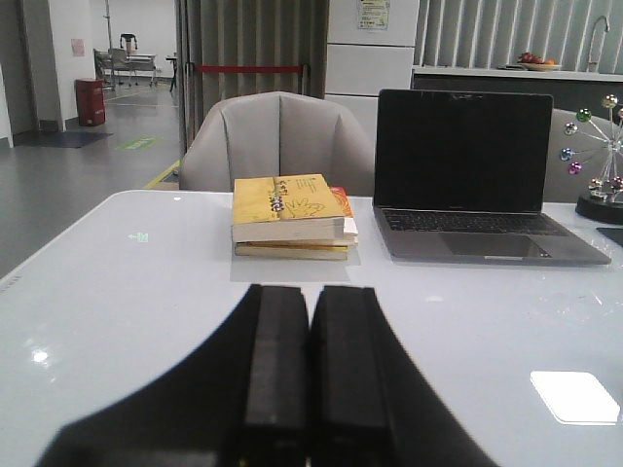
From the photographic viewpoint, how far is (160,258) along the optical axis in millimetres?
635

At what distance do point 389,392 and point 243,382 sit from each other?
24mm

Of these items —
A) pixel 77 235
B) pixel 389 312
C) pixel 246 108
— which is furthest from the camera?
pixel 246 108

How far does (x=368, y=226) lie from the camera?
0.78m

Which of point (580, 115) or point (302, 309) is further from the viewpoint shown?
point (580, 115)

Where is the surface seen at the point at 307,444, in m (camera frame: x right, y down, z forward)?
(-0.001, 0.035, 0.072)

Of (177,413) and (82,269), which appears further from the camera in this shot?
(82,269)

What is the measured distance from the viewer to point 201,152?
3.583ft

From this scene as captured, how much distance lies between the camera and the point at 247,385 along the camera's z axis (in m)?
0.08

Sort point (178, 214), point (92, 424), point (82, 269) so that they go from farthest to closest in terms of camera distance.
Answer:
point (178, 214)
point (82, 269)
point (92, 424)

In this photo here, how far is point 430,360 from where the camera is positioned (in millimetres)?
445

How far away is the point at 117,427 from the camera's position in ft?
0.22

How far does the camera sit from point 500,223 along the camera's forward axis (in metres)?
0.78

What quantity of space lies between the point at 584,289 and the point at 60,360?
1.911 ft

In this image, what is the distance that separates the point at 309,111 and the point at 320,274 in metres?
0.68

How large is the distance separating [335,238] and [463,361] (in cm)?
24.6

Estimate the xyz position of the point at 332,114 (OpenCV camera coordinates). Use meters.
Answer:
(0.050, -0.243, 1.187)

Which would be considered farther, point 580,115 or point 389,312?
point 580,115

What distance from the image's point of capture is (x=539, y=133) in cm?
82.7

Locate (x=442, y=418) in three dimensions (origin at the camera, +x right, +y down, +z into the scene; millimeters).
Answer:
(20, 32, 74)

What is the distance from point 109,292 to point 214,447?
53.0 cm

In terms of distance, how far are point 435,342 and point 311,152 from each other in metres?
0.79

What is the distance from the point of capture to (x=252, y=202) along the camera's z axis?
0.67m
